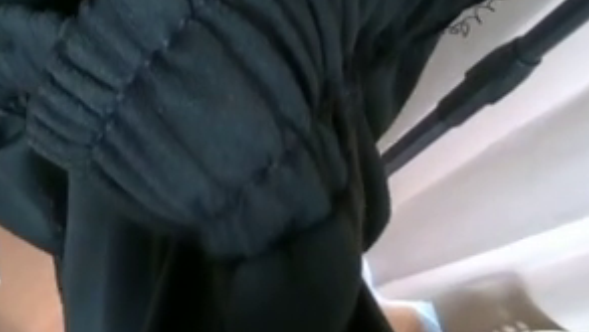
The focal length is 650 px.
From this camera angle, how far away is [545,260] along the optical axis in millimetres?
961

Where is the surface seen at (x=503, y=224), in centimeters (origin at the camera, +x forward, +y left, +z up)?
(92.0, -27.9, -8.1)

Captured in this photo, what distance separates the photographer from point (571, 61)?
75.5cm

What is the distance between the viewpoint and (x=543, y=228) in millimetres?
848

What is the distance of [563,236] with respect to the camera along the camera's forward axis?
853 millimetres

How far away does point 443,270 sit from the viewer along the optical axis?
1091mm

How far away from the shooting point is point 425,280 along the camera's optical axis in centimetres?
115.9

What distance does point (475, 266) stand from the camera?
1.041 m

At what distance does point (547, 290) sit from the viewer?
1.017 meters

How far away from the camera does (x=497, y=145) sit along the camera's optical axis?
91.3cm

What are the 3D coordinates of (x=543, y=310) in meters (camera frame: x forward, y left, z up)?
(1.050, -0.383, -0.227)
